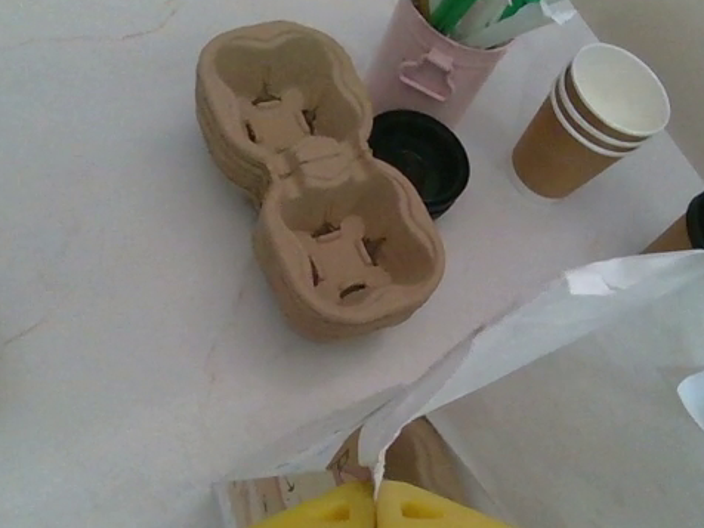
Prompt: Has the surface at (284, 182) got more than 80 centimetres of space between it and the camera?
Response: no

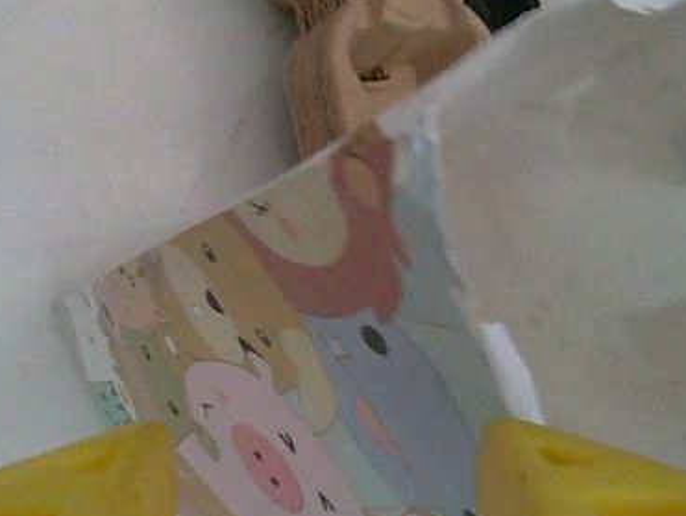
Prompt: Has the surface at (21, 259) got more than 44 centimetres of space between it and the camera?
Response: no

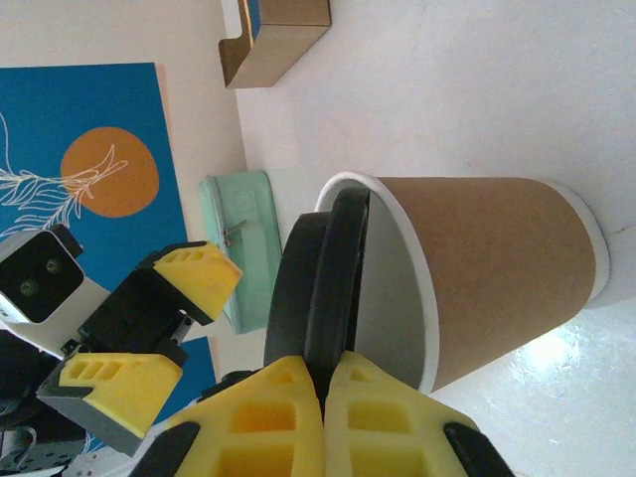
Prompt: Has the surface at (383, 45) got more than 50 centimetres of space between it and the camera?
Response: no

